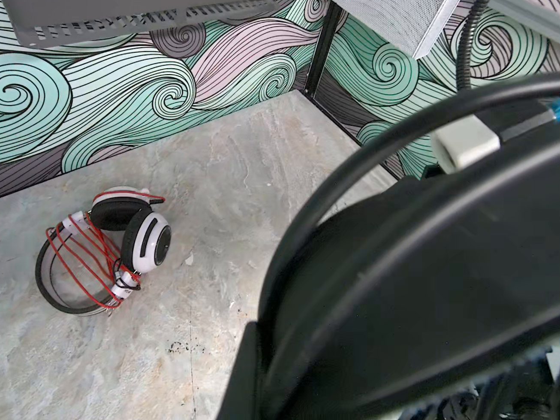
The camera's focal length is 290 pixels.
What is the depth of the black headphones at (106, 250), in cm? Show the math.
True size: about 16.8 cm
Edges: (79, 211), (133, 290)
Size in pixels = sqrt((133 - 79)^2 + (290 - 211)^2) = 96 px
Distance from the camera = focal length * true size / size in pixels = 290 * 16.8 / 96 = 50.8 cm
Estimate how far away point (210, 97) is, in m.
0.785
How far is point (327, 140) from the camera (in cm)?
83.4
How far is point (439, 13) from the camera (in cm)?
56.0
